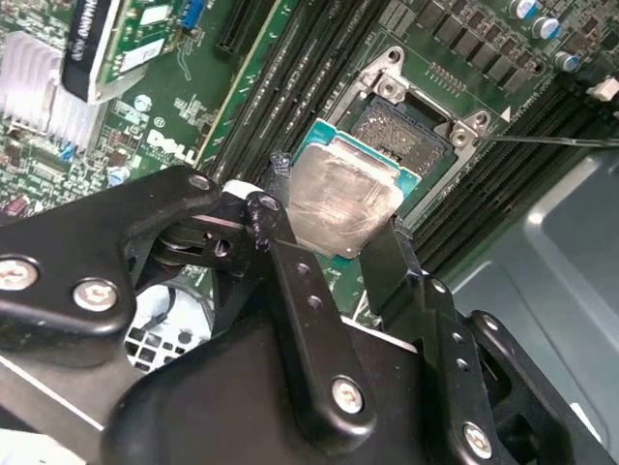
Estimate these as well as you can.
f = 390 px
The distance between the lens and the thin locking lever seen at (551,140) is 15.4 centimeters.
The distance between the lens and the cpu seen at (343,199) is 14.3 centimeters.
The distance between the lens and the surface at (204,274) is 25.3 centimeters.
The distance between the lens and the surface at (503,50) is 17.4 centimeters.
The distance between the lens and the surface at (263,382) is 6.5 centimeters.
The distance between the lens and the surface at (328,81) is 18.1 centimeters.
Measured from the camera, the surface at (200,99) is 18.9 centimeters away.
